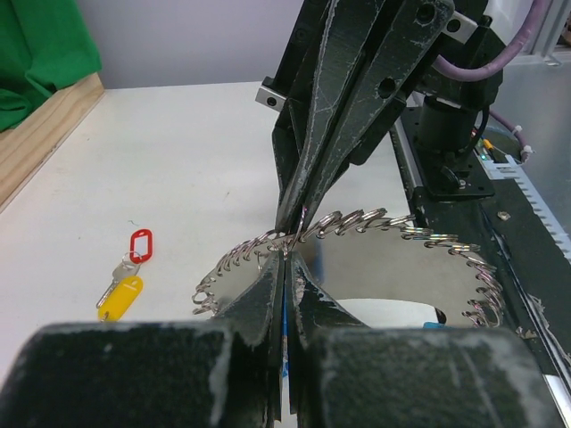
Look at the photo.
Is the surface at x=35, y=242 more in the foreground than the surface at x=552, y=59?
yes
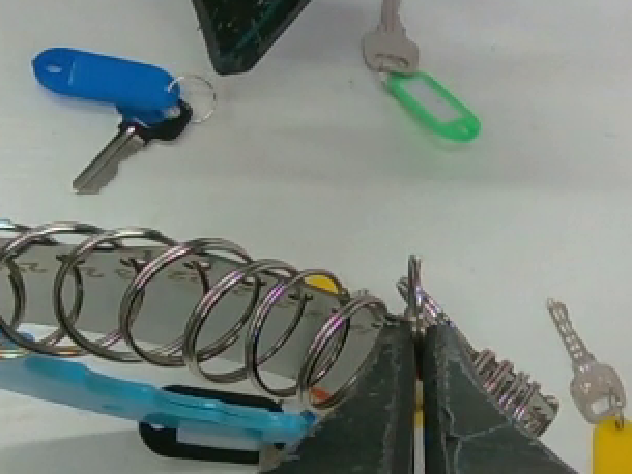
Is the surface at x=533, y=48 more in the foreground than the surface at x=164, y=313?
no
